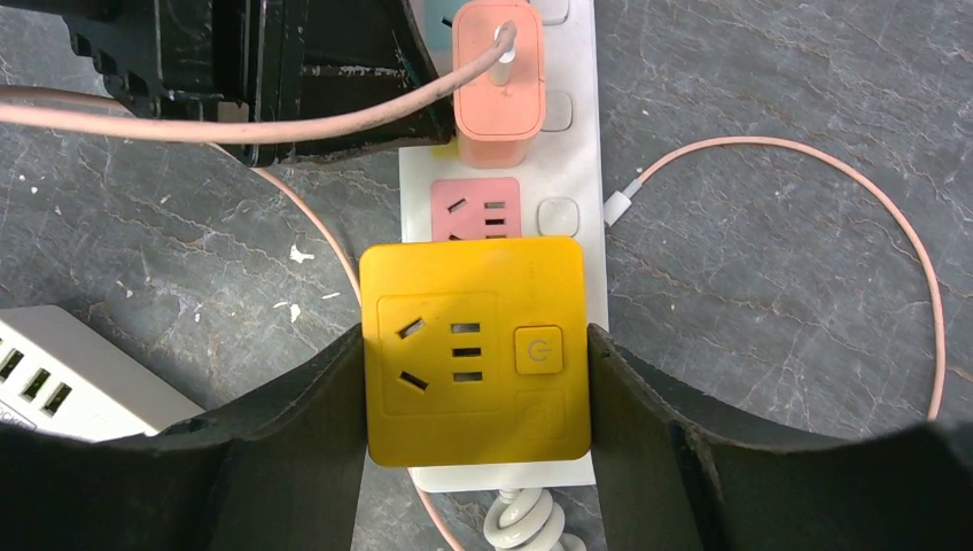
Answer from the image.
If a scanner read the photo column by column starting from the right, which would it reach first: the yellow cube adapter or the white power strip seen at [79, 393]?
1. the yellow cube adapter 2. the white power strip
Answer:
1. the yellow cube adapter
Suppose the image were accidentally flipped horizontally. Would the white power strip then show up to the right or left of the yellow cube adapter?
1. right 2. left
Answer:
1. right
